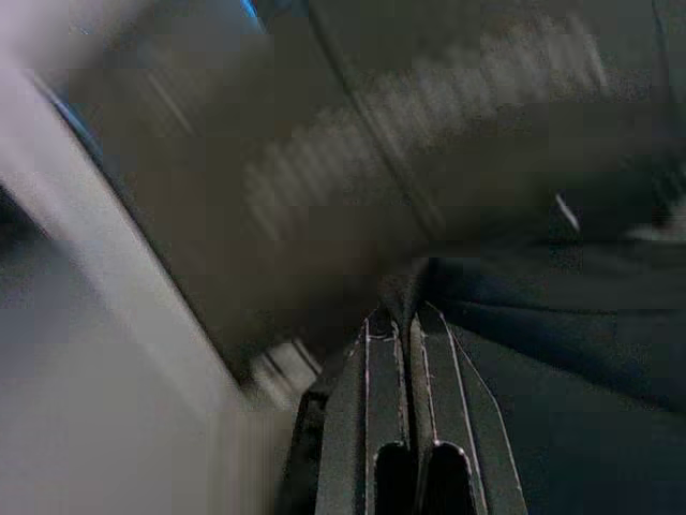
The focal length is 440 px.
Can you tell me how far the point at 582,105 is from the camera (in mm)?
304

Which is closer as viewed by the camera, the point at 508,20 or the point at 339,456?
the point at 339,456

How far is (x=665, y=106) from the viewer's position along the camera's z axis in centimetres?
31.2

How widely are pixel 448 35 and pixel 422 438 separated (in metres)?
0.313

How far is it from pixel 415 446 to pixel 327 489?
0.016 meters

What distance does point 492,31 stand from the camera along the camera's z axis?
31.1cm

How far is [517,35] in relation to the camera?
307mm

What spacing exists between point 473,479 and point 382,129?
0.306 meters

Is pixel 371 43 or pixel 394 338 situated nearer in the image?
pixel 394 338

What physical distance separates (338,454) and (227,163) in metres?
0.317

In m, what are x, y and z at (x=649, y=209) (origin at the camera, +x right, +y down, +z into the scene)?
(0.214, -0.032, 0.307)

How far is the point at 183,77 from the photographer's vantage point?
0.328m

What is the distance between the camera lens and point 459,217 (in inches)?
14.04

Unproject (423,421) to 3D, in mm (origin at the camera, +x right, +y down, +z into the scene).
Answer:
(13, 28, 72)

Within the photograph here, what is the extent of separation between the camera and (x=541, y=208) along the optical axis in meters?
0.331

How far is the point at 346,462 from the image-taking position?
0.068 meters

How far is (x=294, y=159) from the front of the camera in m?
0.352

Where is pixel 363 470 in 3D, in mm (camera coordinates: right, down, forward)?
(3, 32, 65)

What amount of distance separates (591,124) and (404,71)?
5.43 inches

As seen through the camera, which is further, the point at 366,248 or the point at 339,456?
the point at 366,248
